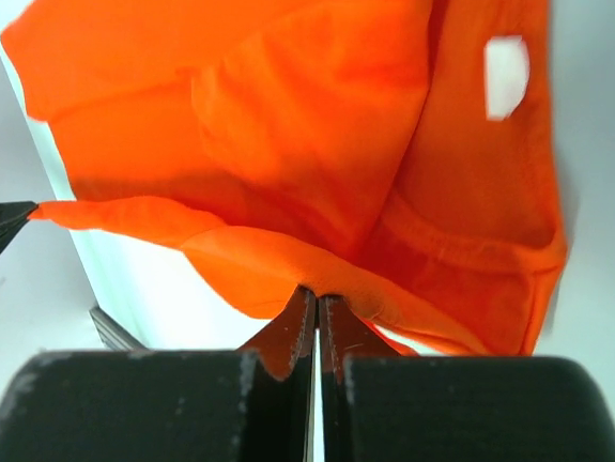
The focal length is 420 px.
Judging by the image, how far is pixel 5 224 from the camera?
513 millimetres

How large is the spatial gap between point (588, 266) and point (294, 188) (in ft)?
0.52

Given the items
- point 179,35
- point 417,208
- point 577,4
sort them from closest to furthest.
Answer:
point 577,4 < point 417,208 < point 179,35

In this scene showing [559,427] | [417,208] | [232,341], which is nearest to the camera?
[559,427]

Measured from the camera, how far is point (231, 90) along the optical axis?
0.873 ft

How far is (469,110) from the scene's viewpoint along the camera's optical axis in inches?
7.15

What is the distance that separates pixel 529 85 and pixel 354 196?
10.0 centimetres

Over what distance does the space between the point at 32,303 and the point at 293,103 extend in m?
0.73

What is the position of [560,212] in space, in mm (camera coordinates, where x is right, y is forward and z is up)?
(108, 172, 8)

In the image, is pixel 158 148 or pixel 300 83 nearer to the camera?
pixel 300 83

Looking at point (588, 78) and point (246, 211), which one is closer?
point (588, 78)

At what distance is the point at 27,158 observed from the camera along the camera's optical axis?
69.0 centimetres

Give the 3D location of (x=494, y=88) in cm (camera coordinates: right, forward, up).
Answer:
(7.8, 17.1, 5.9)

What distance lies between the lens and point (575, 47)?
0.499 feet

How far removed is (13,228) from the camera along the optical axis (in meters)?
0.52

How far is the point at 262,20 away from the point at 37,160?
2.095 ft

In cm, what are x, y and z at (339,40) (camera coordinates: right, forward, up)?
(1.5, 20.0, 9.2)

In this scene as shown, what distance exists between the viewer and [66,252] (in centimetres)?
76.2

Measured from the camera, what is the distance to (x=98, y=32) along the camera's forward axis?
1.207ft

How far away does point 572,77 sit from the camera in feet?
0.51

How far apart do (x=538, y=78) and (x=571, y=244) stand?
72mm

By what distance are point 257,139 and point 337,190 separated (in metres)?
0.07

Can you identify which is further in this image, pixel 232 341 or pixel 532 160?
pixel 232 341
